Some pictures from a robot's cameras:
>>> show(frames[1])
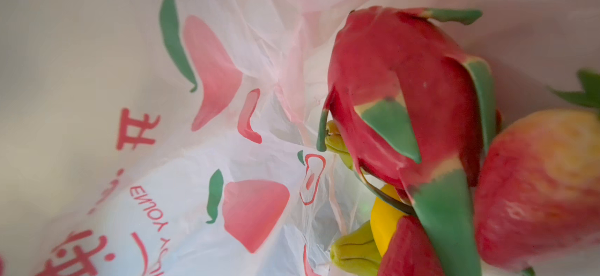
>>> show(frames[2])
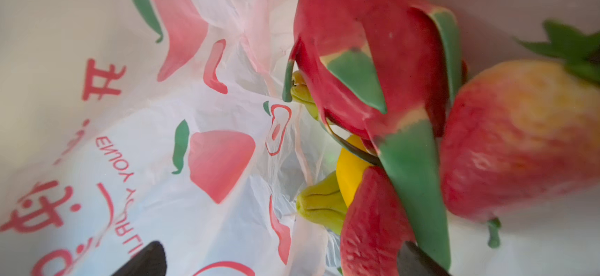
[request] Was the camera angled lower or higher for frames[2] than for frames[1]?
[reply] Lower.
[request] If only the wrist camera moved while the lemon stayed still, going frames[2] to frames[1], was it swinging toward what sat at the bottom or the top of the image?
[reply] The top.
